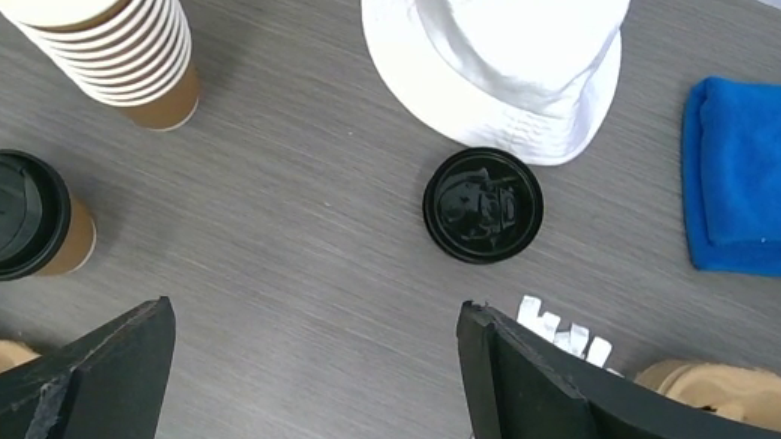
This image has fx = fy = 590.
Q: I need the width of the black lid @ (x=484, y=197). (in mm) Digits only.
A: 91
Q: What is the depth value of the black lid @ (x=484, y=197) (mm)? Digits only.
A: 465
